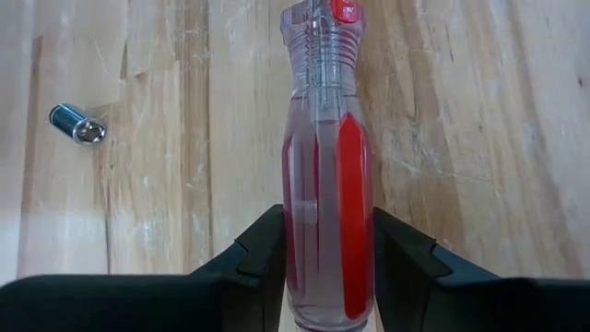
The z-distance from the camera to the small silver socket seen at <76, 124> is 16.1 cm.
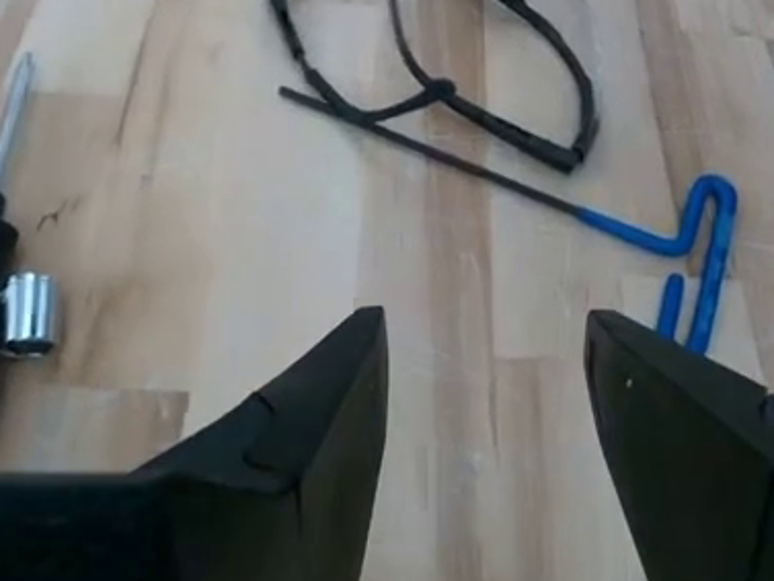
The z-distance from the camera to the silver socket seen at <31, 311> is 18.6 cm.
